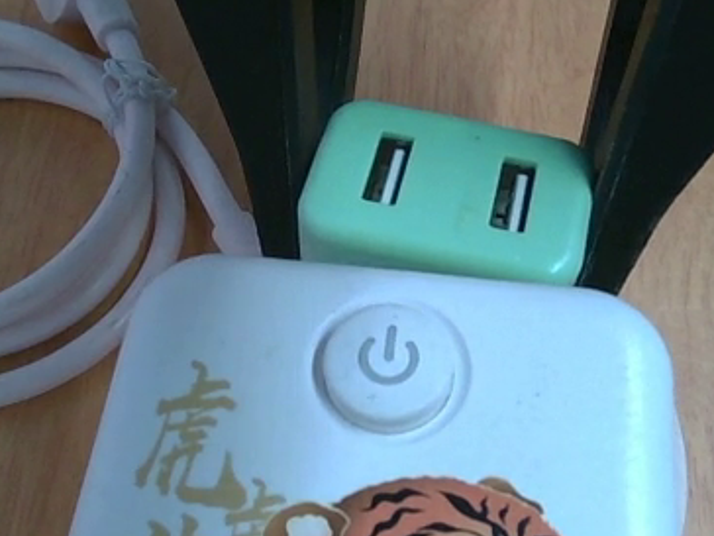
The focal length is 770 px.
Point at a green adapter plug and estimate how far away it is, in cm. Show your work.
Position in the image: (426, 191)
Edge pixels: (308, 177), (588, 208)
Size in pixels = sqrt((588 - 308)^2 + (208 - 177)^2) = 282 px
Actual size: about 3.9 cm
Depth = focal length * actual size / size in pixels = 770 * 3.9 / 282 = 10.6 cm
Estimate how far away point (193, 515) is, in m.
0.069
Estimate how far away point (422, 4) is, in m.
0.218
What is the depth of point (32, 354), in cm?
17.9
